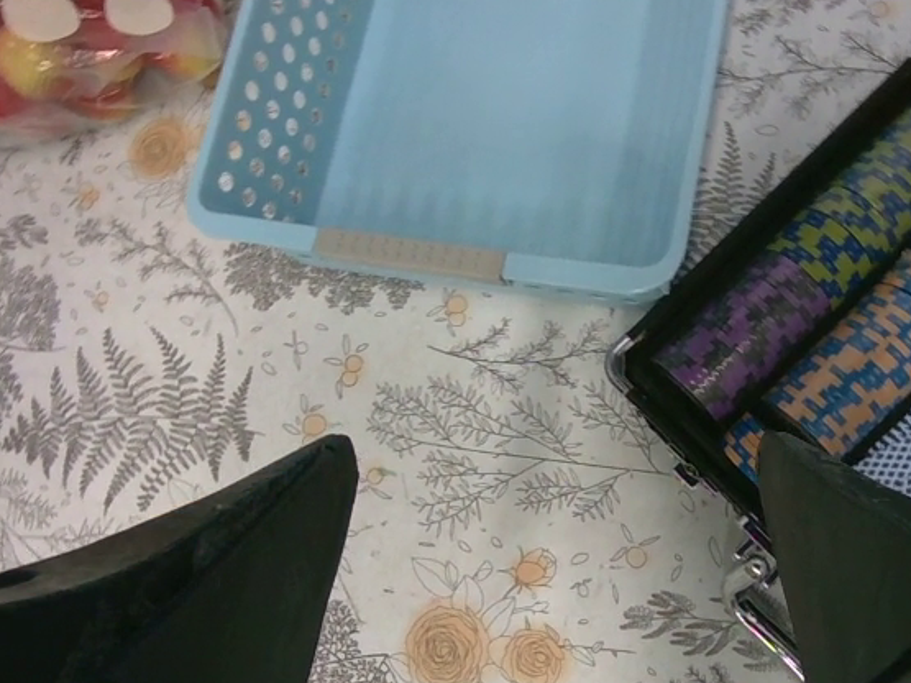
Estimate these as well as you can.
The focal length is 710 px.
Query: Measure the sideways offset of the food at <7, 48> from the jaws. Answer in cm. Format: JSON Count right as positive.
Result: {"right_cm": -25.8}
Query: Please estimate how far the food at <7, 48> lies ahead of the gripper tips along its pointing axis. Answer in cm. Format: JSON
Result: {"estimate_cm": 24.3}
